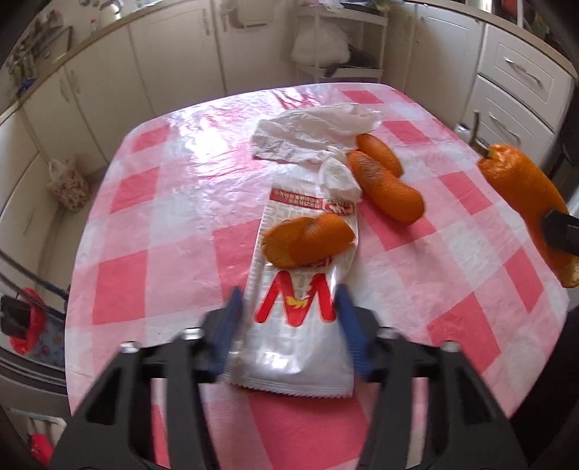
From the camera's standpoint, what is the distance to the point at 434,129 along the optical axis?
0.808ft

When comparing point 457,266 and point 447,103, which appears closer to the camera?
point 457,266

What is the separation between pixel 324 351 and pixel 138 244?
0.15 meters

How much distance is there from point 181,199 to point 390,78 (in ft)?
3.58

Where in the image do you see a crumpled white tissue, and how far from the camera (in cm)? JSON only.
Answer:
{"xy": [311, 134], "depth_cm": 20.9}

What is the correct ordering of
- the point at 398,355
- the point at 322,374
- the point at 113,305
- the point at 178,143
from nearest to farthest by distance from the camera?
the point at 398,355
the point at 322,374
the point at 113,305
the point at 178,143

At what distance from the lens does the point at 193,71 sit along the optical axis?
28.82 inches

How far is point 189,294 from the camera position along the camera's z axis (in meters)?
0.13

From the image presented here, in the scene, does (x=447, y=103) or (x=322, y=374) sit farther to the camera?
(x=447, y=103)

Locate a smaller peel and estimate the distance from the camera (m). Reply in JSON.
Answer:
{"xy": [308, 240], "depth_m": 0.124}

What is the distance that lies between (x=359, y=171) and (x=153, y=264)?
170 millimetres

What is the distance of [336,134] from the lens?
203mm

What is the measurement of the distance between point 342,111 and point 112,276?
261 mm

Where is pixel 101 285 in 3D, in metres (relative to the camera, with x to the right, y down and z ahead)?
(-0.148, 0.040, 0.127)

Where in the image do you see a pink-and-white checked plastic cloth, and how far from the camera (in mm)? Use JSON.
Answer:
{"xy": [174, 203], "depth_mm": 175}

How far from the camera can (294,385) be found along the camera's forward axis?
0.09m

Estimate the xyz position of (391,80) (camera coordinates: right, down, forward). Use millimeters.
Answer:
(487, -727, 782)

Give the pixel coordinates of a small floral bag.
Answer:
(69,181)

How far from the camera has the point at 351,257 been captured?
137 millimetres

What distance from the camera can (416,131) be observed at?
9.39 inches

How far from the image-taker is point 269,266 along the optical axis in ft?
0.44
